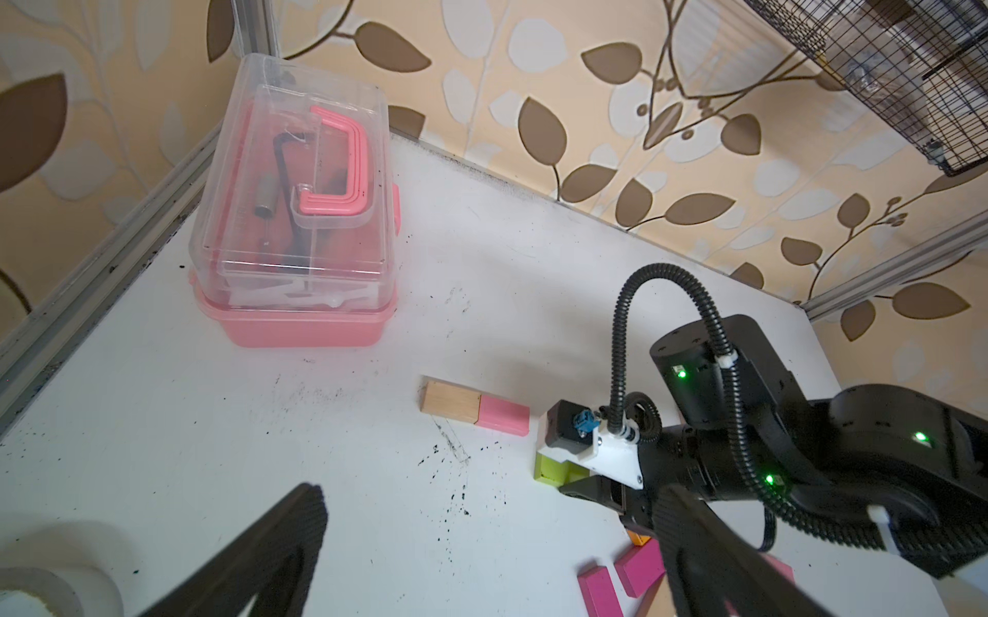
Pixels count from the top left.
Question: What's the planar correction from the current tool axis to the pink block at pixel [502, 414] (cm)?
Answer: 1.1 centimetres right and 17.8 centimetres down.

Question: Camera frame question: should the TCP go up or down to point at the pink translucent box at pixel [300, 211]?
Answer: Up.

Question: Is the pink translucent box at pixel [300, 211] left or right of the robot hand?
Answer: Left.

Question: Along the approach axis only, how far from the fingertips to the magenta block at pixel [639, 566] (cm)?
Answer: 13.9 centimetres.

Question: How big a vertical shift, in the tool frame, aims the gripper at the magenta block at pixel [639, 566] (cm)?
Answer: 29.2 centimetres down.

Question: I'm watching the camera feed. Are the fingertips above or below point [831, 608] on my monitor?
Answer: Above.

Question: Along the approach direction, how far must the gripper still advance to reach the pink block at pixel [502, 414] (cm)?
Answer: 22.2 centimetres.

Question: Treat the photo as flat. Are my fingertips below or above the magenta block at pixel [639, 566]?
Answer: Above.

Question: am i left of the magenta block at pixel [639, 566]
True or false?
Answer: True.

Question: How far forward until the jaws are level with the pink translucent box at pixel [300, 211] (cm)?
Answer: 22.2 centimetres.

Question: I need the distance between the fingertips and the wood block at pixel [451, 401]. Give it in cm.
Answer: 27.2 centimetres.

